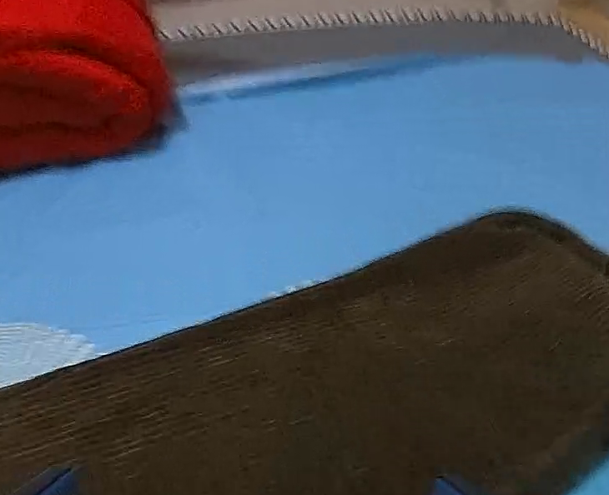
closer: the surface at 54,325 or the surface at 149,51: surface at 54,325
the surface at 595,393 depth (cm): 36
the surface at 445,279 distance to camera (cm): 48
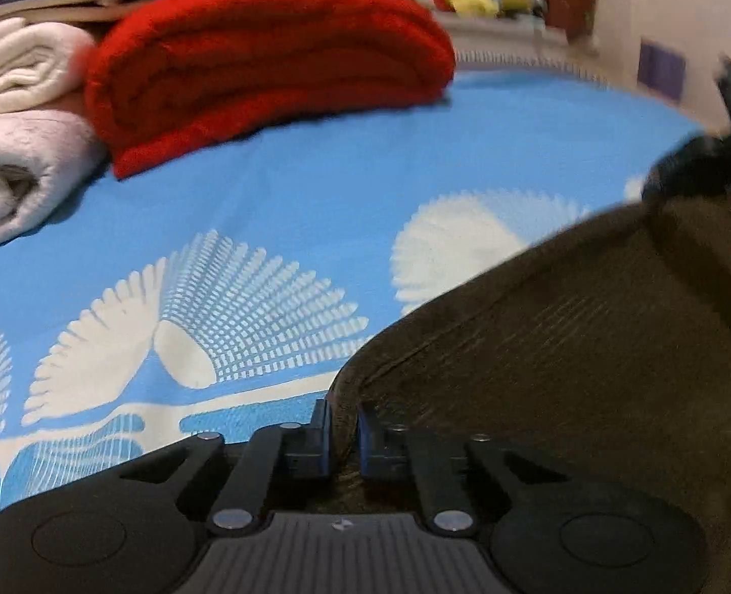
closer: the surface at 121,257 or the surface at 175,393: surface at 175,393
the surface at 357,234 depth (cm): 31
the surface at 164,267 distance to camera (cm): 29
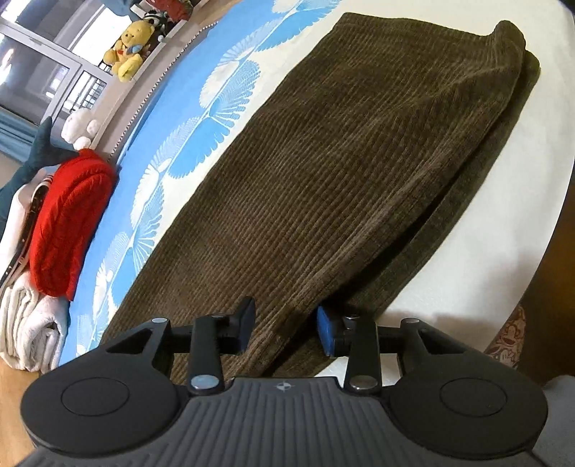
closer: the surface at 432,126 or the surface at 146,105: surface at 432,126
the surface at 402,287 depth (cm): 14
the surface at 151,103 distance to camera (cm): 91
